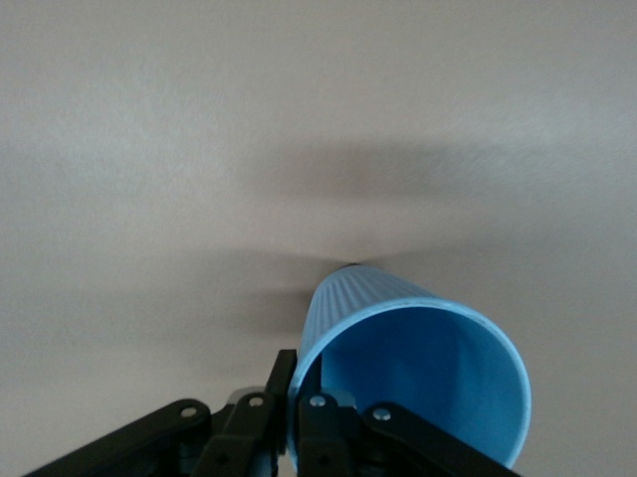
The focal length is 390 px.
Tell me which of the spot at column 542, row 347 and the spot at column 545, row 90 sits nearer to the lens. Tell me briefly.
The spot at column 545, row 90 is nearer the lens.
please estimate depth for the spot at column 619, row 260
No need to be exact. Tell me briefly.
Looks like 244 mm.
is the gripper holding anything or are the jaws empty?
The jaws are closed on the rim of a blue cup.
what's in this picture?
A black gripper is pinching the wall of a ribbed blue cup in front of a plain, pale grey surface.
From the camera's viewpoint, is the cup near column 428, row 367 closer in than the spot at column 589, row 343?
yes
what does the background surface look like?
It's a plain, smooth, pale grey surface with soft shadows and a slight sheen.
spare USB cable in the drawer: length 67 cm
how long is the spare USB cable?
The spare USB cable is 67 cm long.
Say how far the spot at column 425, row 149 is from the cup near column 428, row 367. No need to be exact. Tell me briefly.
Around 119 mm, point to point.
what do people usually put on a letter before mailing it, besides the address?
A postage stamp
